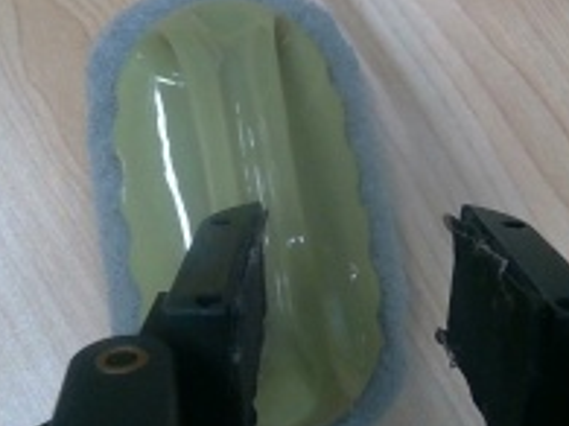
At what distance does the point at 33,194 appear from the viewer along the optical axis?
188mm

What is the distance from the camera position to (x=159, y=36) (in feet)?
0.534

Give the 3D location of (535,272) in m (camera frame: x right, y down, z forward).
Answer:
(0.032, 0.008, 0.080)

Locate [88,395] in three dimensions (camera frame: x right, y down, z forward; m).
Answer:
(-0.020, 0.019, 0.065)

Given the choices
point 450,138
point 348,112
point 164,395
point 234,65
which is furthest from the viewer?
point 450,138

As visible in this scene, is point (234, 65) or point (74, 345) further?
point (74, 345)

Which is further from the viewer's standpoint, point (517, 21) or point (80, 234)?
point (517, 21)

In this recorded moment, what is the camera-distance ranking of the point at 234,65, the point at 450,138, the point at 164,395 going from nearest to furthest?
the point at 164,395, the point at 234,65, the point at 450,138

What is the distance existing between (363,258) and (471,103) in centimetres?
7.4

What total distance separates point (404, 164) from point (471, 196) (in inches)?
0.94

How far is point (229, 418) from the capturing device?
0.077 meters

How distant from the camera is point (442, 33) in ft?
0.690

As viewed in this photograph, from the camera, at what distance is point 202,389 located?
0.077 m

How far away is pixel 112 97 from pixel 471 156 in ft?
0.366

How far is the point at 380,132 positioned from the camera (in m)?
0.202

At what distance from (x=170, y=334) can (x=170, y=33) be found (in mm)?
99

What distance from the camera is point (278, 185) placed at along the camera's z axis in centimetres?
14.1

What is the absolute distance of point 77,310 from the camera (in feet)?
0.602

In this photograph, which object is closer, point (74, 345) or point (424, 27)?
point (74, 345)

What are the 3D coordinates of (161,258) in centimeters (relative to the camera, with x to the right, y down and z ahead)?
(-3.1, 1.1, 16.0)

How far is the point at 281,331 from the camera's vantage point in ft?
0.482

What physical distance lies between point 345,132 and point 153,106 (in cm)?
5.2

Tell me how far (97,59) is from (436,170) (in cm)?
10.7
